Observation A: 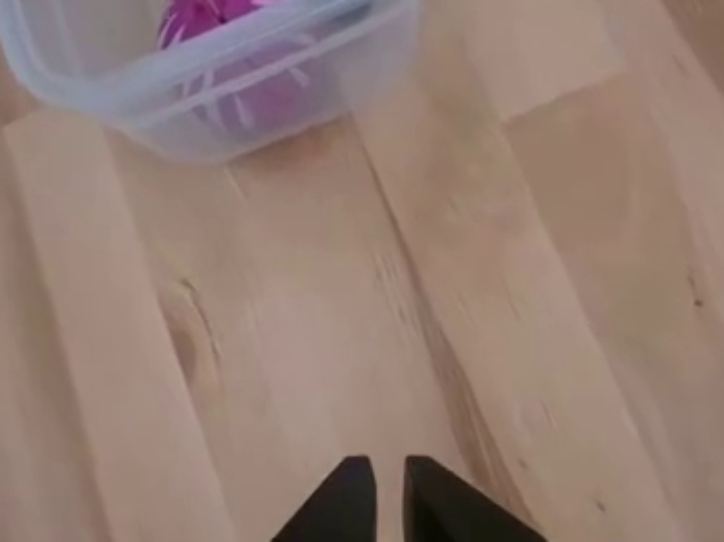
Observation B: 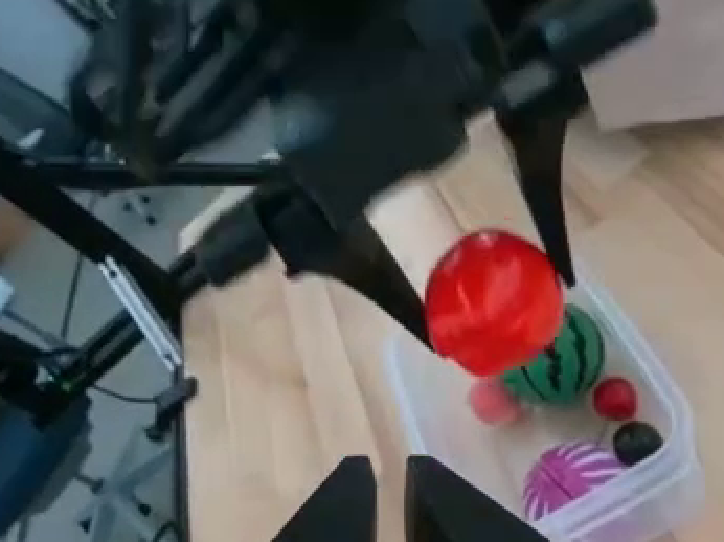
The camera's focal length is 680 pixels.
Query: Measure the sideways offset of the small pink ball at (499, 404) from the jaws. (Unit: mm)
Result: 89 mm right.
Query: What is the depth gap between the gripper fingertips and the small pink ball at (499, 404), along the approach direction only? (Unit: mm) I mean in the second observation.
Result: I'd say 287 mm.
